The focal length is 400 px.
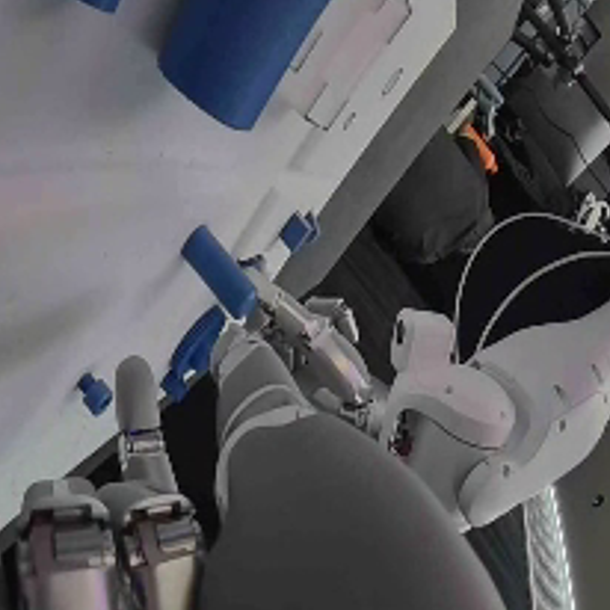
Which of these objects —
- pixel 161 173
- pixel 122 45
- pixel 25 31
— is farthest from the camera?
pixel 161 173

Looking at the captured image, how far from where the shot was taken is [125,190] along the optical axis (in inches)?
4.80

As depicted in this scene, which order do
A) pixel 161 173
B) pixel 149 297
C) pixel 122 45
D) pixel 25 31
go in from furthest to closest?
pixel 149 297 > pixel 161 173 > pixel 122 45 > pixel 25 31

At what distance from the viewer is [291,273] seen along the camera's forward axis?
55.7 centimetres

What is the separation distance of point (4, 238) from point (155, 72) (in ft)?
0.195

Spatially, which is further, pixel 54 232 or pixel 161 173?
pixel 161 173

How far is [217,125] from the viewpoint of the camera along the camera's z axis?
160 millimetres

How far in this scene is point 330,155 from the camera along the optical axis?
307mm

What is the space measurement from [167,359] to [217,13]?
0.242 meters

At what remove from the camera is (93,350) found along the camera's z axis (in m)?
0.161

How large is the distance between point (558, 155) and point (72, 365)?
1835 mm

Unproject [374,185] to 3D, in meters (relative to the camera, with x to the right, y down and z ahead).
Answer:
(0.108, -0.151, 0.624)

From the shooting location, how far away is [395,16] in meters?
0.180

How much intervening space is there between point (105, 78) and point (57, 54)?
18 millimetres

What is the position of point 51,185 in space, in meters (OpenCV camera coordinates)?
(-0.067, -0.030, 0.096)

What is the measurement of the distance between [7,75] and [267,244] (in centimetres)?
25.7

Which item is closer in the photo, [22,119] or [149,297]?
[22,119]

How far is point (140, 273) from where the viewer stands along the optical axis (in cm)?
16.0

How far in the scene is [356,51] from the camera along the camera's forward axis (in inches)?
7.03

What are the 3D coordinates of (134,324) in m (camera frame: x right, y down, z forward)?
(-0.084, 0.005, 0.188)

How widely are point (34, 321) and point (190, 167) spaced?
82 mm

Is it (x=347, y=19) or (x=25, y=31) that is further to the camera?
(x=347, y=19)

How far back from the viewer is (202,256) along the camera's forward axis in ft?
0.581
